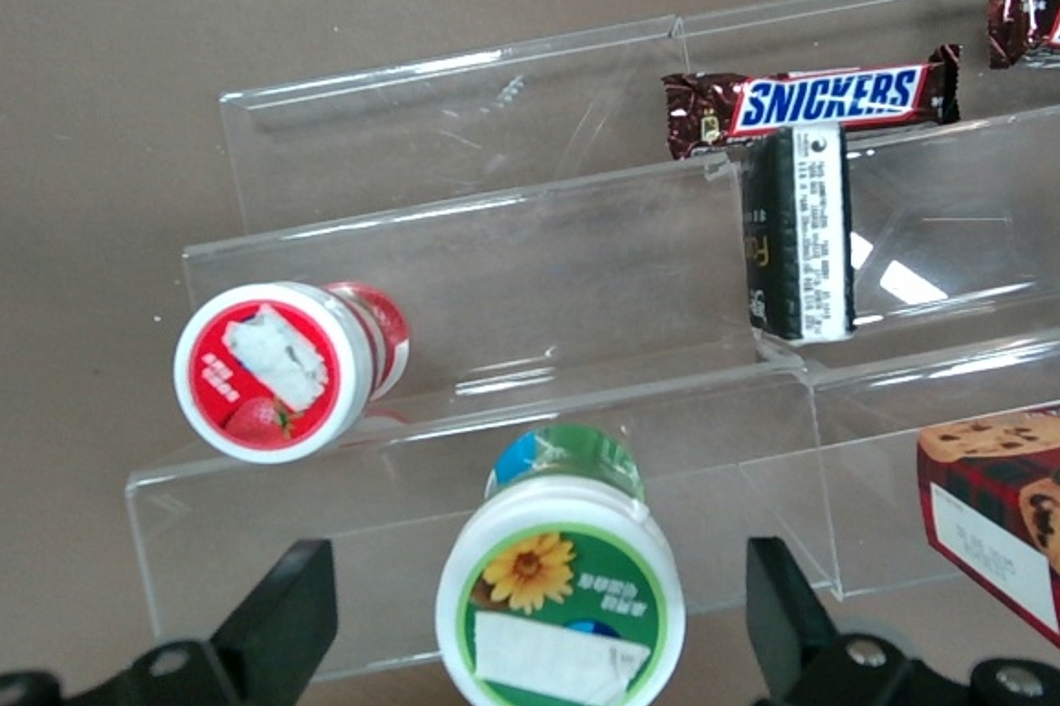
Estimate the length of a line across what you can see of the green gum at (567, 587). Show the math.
True size ≈ 5.4 cm
Endpoints: (460, 534), (683, 645)
Size in pixels = sqrt((683 - 460)^2 + (645 - 534)^2) = 249 px
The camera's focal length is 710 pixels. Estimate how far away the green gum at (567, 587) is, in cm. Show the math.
Distance from the camera = focal length * true size / size in pixels = 710 * 5.4 / 249 = 15.4 cm
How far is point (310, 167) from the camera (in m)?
0.377
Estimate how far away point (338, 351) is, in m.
0.210
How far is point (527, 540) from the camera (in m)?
0.150
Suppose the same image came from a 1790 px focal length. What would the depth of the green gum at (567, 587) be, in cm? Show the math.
Distance from the camera = focal length * true size / size in pixels = 1790 * 5.4 / 249 = 38.8 cm
